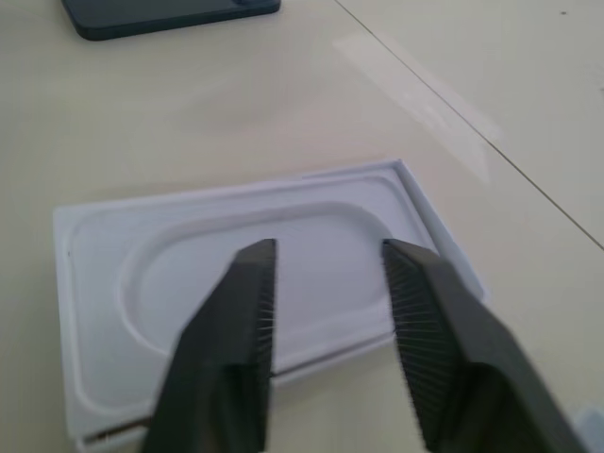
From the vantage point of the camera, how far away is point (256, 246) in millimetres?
91

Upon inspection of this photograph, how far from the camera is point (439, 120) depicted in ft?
0.966

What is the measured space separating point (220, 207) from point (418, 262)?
10.2 cm

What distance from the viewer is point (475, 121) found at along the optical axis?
0.302 metres

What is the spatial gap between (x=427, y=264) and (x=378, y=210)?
4.25 inches

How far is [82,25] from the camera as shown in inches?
9.63

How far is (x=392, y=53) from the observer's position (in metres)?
0.335

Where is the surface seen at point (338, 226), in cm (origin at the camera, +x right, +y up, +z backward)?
(1.9, 0.0, -17.3)

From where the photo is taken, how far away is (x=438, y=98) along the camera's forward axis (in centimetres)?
31.1

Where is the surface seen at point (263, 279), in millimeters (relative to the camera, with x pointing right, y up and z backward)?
(-7, -11, -76)

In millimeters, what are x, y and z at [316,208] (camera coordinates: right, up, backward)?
(9, 9, -174)

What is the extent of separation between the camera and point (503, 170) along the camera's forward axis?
0.273 meters

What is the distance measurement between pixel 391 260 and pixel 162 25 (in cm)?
26.5

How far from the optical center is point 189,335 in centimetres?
6.4

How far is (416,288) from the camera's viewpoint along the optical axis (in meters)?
0.075

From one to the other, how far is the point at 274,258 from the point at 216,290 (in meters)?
0.019

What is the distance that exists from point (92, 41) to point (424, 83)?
260mm
